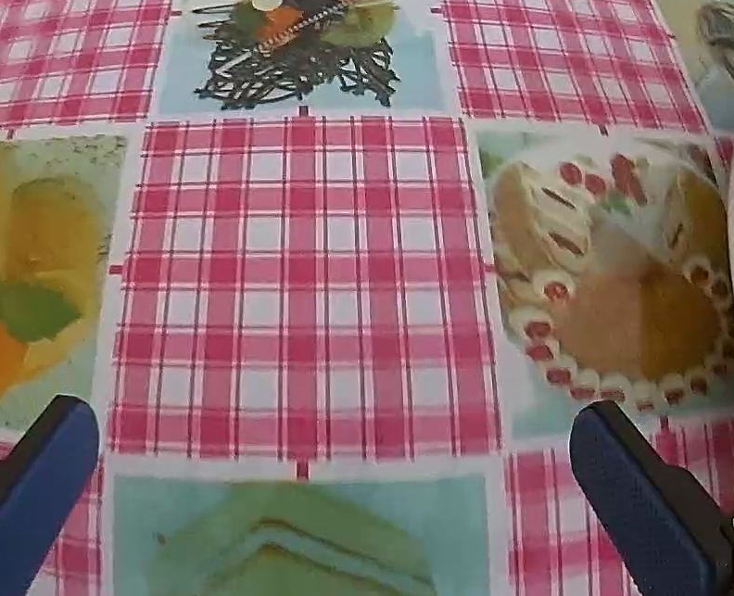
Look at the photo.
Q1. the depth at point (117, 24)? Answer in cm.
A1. The range from the camera to point (117, 24) is 21.8 centimeters.

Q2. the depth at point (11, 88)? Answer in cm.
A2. The range from the camera to point (11, 88) is 20.3 centimeters.

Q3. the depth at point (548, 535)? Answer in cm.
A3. The range from the camera to point (548, 535) is 16.3 centimeters.

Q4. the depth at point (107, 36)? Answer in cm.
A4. The range from the camera to point (107, 36) is 21.5 centimeters.

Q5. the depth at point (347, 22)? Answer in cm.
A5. The range from the camera to point (347, 22) is 22.6 centimeters.

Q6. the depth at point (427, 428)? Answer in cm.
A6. The range from the camera to point (427, 428) is 17.3 centimeters.

